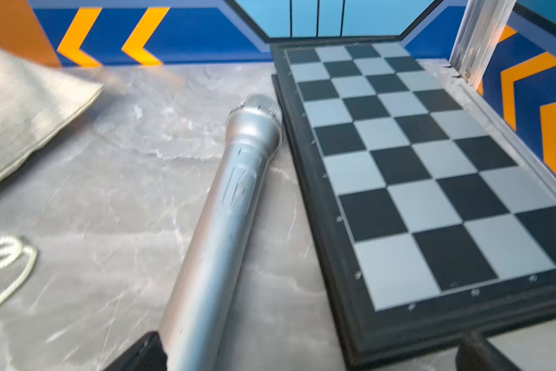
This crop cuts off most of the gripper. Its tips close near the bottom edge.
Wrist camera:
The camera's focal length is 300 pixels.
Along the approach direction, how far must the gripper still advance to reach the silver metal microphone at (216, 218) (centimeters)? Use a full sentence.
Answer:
Measured along the approach axis, the fingertips are short of the silver metal microphone at (216, 218) by 9 centimeters.
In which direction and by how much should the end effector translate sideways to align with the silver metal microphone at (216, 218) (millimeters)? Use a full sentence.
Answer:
To line the gripper up with the silver metal microphone at (216, 218), it needs to move 60 millimeters left.
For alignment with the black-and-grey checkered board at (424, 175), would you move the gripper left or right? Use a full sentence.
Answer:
The side of the gripper that the black-and-grey checkered board at (424, 175) is on is the right.
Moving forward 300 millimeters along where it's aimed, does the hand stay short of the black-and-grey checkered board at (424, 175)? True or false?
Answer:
False.
